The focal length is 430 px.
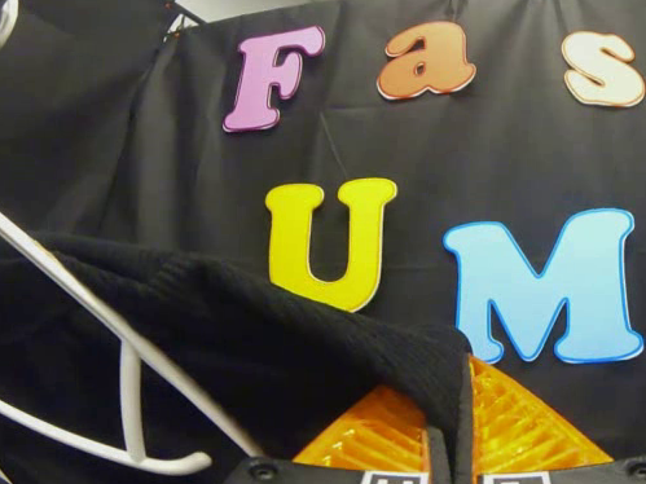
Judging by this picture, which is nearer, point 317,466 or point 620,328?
point 317,466

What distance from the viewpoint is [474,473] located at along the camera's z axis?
7.4 cm

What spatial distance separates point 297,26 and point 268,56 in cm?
13.0

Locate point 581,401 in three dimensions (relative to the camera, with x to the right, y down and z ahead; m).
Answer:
(0.397, 0.328, 0.551)

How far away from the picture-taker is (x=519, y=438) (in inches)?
3.32

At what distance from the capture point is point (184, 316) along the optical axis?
0.169m

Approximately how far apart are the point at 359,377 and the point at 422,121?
2.521 feet

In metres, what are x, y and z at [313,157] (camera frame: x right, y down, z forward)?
(-0.024, -0.207, 0.895)

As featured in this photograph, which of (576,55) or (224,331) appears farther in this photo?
(576,55)

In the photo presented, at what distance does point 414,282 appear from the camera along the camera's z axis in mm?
733

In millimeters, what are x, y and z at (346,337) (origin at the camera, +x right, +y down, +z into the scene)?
(6, 35, 134)

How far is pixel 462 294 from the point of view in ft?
2.258

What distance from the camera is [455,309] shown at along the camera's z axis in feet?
2.260

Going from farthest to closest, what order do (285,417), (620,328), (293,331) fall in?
(620,328), (285,417), (293,331)

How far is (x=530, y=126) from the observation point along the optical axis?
2.269ft

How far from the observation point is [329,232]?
83.3 cm

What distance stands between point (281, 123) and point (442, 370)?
92.5cm

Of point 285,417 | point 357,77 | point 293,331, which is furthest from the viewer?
point 357,77

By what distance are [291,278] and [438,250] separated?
30.0 centimetres

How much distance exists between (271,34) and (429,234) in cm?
79.9

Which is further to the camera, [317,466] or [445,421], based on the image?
[445,421]

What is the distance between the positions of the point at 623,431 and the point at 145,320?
0.724 m

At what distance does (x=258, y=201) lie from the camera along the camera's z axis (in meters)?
0.928
